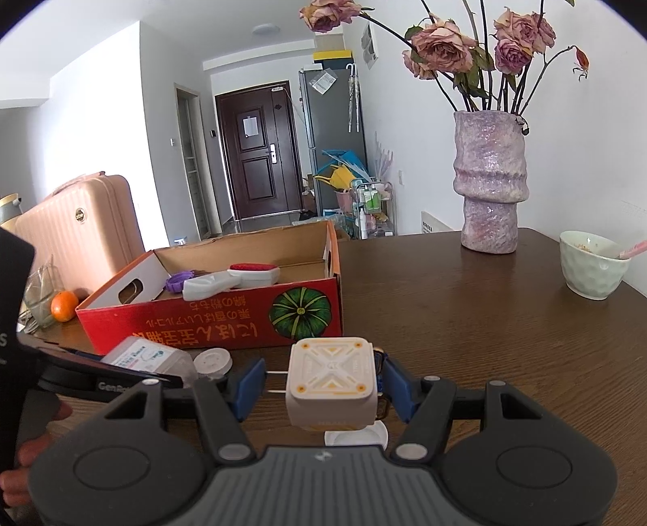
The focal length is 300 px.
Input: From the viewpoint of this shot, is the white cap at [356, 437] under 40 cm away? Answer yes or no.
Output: Yes.
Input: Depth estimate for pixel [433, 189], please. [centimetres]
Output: 129.2
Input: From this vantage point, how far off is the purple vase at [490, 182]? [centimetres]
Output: 41.4
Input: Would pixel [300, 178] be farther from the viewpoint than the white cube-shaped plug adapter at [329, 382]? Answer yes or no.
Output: Yes.
